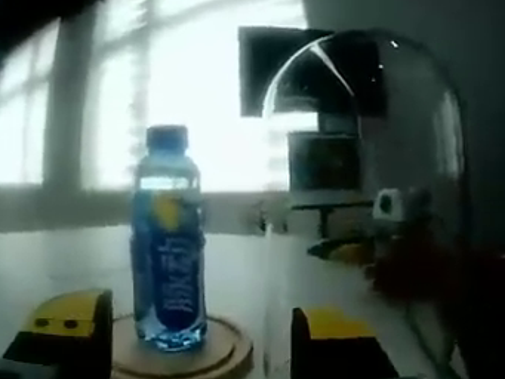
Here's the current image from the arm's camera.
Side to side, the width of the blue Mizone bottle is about 6.4 cm.
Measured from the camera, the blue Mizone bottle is 26.1 cm away.
